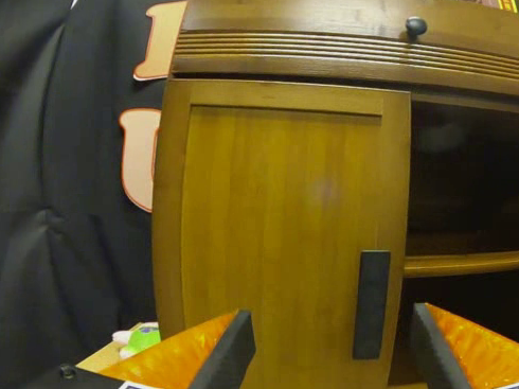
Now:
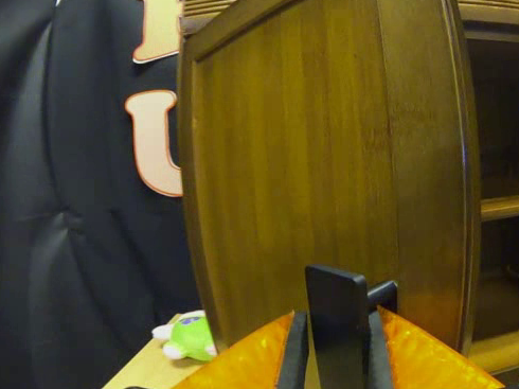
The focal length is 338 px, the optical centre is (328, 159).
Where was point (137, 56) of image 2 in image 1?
[137, 73]
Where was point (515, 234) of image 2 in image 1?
[474, 287]
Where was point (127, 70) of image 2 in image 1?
[127, 84]
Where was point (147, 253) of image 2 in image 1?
[119, 261]
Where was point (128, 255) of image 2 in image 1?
[100, 261]
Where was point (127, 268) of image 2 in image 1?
[98, 272]
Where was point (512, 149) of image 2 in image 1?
[480, 205]
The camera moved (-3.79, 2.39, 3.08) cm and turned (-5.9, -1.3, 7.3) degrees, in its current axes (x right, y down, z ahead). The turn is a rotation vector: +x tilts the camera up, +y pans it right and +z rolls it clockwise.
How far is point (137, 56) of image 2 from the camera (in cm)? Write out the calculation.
Match in image 1: (137, 73)
Lens distortion: too large to triangulate
Depth by eye ~ 78.7 cm
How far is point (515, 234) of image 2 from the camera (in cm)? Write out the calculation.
Match in image 1: (474, 287)
Lens distortion: too large to triangulate
Depth by eye ~ 68.1 cm
